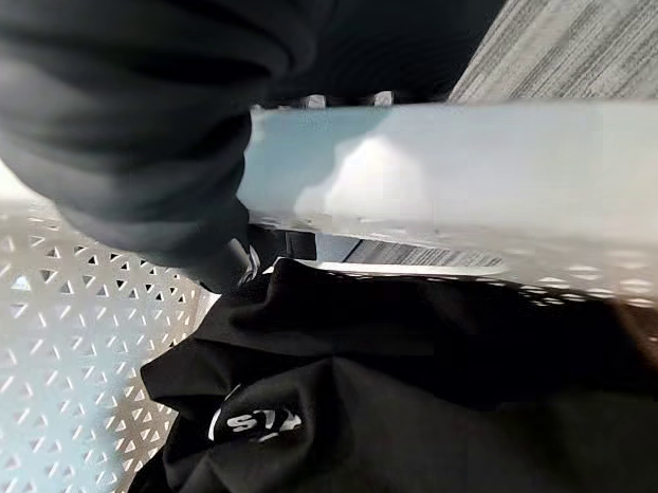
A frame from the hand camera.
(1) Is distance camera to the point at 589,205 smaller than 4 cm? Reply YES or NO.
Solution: NO.
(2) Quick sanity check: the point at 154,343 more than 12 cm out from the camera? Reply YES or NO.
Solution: YES.
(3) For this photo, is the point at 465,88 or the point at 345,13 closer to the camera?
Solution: The point at 345,13.
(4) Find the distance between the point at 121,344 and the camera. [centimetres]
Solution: 19 cm.
